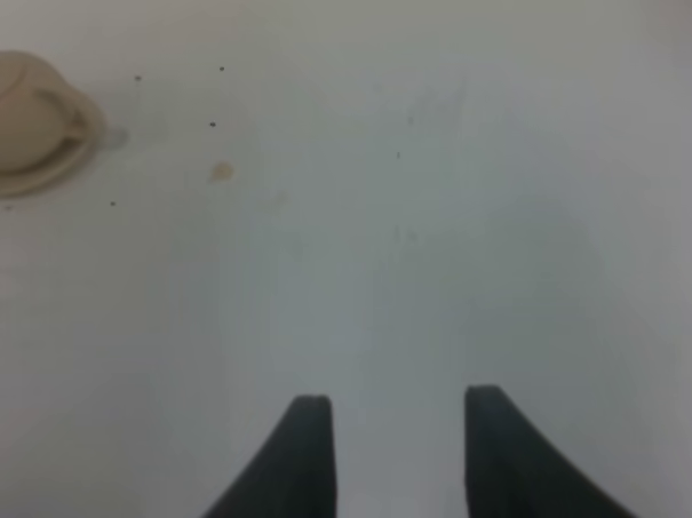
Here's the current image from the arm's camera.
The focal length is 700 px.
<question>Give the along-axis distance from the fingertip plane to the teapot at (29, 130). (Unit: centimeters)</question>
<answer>35.8 centimeters.</answer>
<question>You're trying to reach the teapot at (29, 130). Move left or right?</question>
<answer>Left.</answer>
